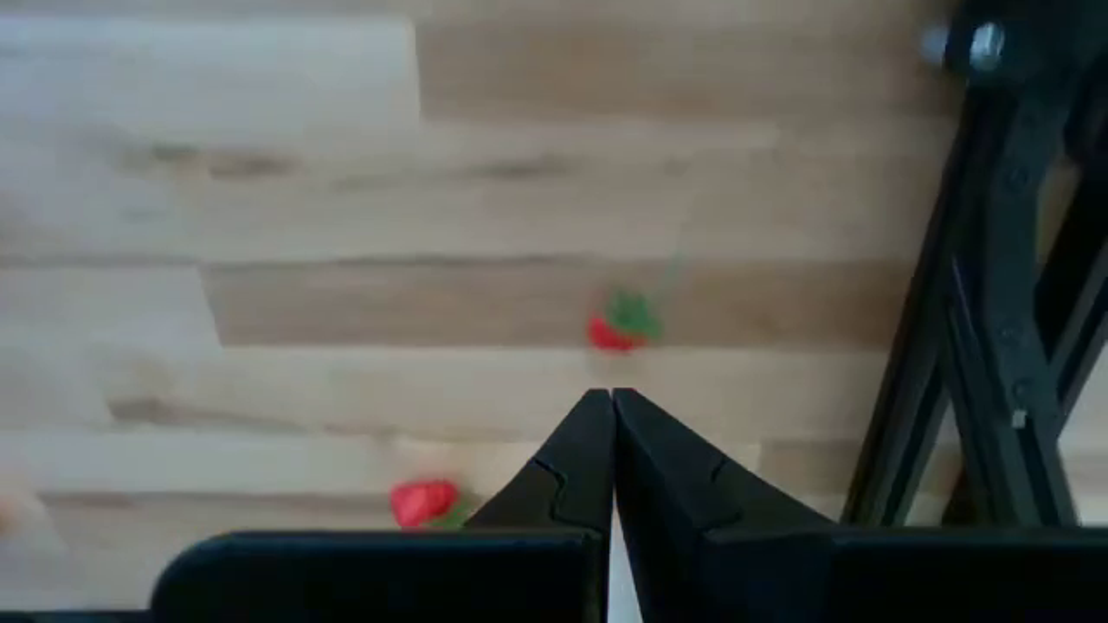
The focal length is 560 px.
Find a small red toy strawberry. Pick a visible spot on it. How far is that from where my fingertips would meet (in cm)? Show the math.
Where the fingertips would meet: pixel (619, 406), depth: about 10.9 cm
Small red toy strawberry: pixel (421, 499), depth: about 27.2 cm
Forward = object depth - fingertip depth = 27.2 - 10.9 = 16.3 cm
Right of the fingertips: about -8.0 cm
Down from the fingertips: about 7.3 cm
Straight-line distance = sqrt(forward^2 + right^2 + down^2) = sqrt(16.3^2 + (-8.0)^2 + 7.3^2) = 19.6 cm
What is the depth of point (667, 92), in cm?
20.9
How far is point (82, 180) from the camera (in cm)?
22.2
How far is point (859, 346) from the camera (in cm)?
25.8
